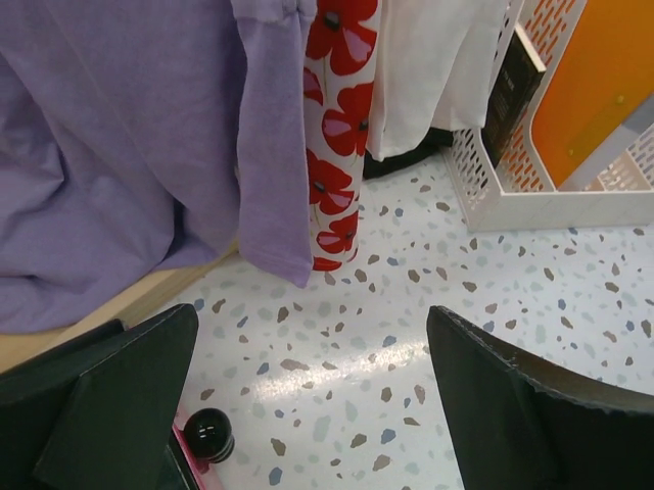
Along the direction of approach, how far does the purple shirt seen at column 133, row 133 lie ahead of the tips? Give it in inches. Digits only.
6.3

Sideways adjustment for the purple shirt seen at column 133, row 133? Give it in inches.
left by 5.1

